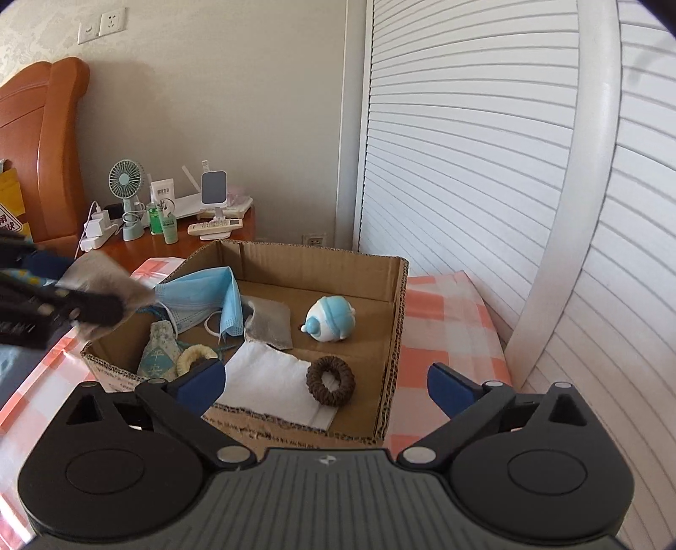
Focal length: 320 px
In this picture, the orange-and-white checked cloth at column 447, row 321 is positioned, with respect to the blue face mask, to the right.
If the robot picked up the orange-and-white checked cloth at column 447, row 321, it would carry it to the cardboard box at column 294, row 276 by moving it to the left in the frame.
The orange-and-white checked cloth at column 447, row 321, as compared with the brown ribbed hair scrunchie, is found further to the right in the image.
